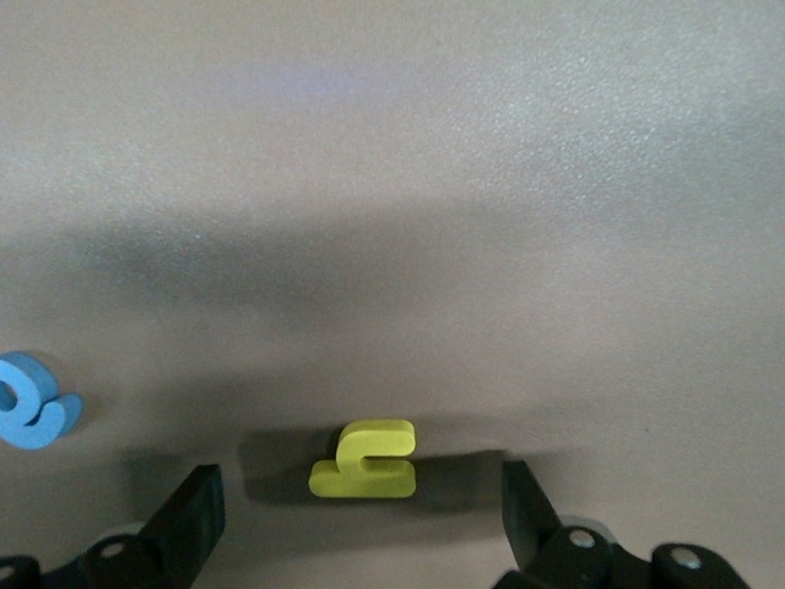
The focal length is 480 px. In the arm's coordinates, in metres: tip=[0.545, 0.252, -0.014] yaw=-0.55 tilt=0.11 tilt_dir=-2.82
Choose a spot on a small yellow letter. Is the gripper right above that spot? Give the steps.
Small yellow letter: at (364, 460)
Where the gripper would land: (363, 469)
Offset right in the picture ≈ 0.003 m
Offset up in the picture ≈ 0.011 m
Picture right, in the arm's axes = (cos(yaw), sin(yaw)) = (cos(-0.55), sin(-0.55)) = (0.853, -0.523)
Picture up, in the arm's axes = (-sin(yaw), cos(yaw)) = (0.523, 0.853)
Move = offset right × picture right + offset up × picture up = 0.003 × (0.853, -0.523) + 0.011 × (0.523, 0.853) = (0.008, 0.008) m
Goal = tip + move = (0.545, 0.252) + (0.008, 0.008) = (0.553, 0.260) m
Distance to move = √(0.008² + 0.008²) = 0.011 m
Lined up (within 0.02 m)? 0.011 < 0.02, so yes
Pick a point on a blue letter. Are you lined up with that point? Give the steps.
Blue letter: at (32, 401)
Where the gripper would land: (363, 469)
Offset right in the picture ≈ -0.100 m
Offset up in the picture ≈ 0.030 m
Picture right, in the arm's axes = (cos(yaw), sin(yaw)) = (cos(-0.55), sin(-0.55)) = (0.853, -0.523)
Picture up, in the arm's axes = (-sin(yaw), cos(yaw)) = (0.523, 0.853)
Move = offset right × picture right + offset up × picture up = -0.100 × (0.853, -0.523) + 0.030 × (0.523, 0.853) = (-0.070, 0.078) m
Goal = tip + move = (0.545, 0.252) + (-0.070, 0.078) = (0.475, 0.330) m
Distance to move = √((-0.070)² + 0.078²) = 0.105 m
Lined up (within 0.02 m)? 0.105 ≥ 0.02, so no
